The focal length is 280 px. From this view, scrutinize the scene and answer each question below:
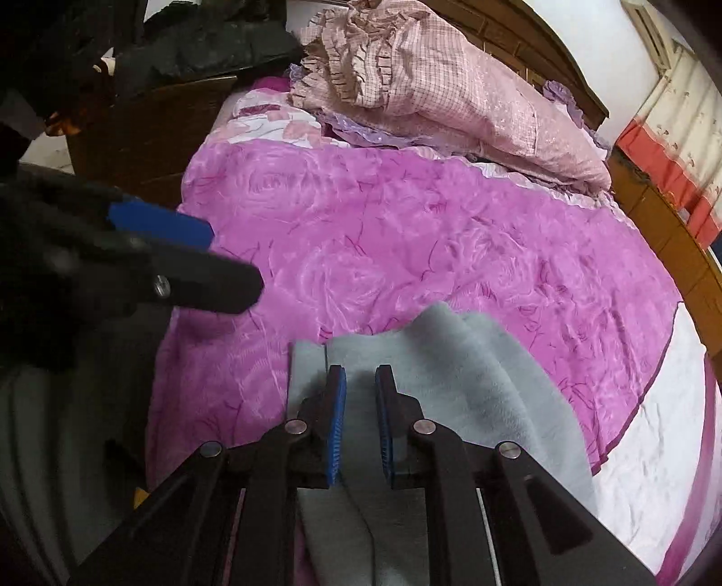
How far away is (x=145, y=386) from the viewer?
105mm

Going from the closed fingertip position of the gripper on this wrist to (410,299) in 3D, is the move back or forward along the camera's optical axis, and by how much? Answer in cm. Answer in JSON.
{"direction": "forward", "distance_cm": 4.7}

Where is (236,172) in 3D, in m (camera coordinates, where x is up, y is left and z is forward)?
(0.103, 0.099, 0.188)

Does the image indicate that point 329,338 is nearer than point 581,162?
Yes

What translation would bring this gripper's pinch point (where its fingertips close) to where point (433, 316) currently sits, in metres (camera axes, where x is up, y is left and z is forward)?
(0.029, -0.034, 0.006)

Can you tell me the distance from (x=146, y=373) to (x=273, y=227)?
0.121 m

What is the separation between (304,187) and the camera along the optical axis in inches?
8.17

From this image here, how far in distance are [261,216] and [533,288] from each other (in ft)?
0.755

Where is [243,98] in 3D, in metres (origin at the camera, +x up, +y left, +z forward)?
(0.341, 0.197, 0.342)

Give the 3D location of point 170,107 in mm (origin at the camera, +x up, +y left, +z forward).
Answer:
(375, 369, 340)

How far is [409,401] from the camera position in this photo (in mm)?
95

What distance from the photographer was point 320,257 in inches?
6.77

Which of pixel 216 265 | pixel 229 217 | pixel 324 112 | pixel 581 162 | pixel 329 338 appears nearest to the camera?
pixel 216 265

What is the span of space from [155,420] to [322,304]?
11.1cm

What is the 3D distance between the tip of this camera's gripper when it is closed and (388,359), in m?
0.015

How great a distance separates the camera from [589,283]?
0.277m

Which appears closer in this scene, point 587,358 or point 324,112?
point 587,358

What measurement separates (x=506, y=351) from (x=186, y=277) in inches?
6.30

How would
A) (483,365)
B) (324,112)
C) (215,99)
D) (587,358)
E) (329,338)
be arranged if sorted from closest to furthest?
(483,365), (329,338), (587,358), (324,112), (215,99)

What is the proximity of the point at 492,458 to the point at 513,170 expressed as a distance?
544 millimetres

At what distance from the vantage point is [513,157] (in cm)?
41.2

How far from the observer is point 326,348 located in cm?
13.3

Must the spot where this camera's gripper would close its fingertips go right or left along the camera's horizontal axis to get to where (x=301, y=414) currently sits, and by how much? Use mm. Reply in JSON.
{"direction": "left", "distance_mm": 21}

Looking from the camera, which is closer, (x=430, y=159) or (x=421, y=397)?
(x=421, y=397)

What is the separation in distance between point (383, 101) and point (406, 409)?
1.191 ft

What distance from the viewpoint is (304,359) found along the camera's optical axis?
0.123m

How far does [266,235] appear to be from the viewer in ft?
0.547
